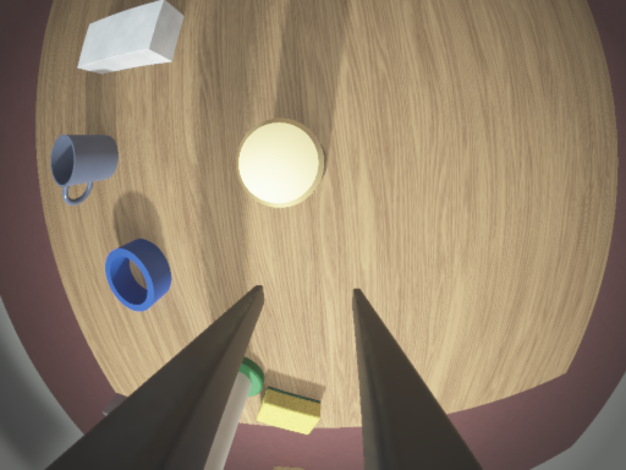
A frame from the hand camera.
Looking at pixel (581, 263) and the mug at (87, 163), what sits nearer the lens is the mug at (87, 163).
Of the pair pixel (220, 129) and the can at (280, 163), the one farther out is pixel (220, 129).
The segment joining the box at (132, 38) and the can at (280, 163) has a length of 282 millimeters.
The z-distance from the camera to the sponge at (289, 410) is 361 millimeters.
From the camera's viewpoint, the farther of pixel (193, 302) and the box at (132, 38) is pixel (193, 302).
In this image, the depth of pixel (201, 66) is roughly 271 millimeters.
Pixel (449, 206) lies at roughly 298 millimeters from the camera.
